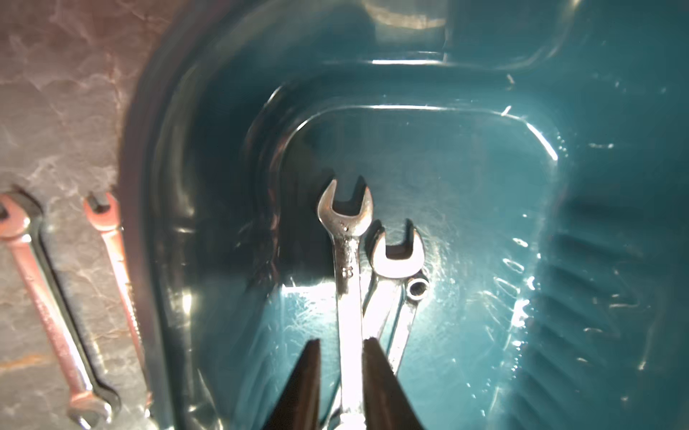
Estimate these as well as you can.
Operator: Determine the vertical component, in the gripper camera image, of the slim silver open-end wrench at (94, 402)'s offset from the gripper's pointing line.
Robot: Down: 61 millimetres
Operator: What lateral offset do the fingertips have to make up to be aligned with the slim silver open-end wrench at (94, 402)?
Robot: Left: 139 millimetres
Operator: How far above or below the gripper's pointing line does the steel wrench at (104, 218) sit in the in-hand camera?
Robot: Up: 36 millimetres
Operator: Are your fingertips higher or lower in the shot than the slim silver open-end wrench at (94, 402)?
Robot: Higher
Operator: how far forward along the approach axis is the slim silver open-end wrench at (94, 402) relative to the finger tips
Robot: 13 millimetres
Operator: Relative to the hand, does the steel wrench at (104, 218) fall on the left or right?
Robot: Left
